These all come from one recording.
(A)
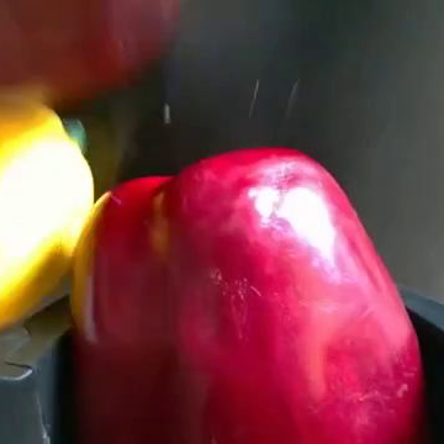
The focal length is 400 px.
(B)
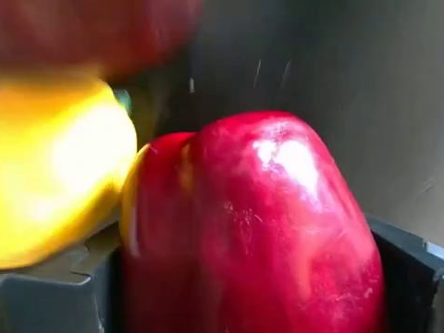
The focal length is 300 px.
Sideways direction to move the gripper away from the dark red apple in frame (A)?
right
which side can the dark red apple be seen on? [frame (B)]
left
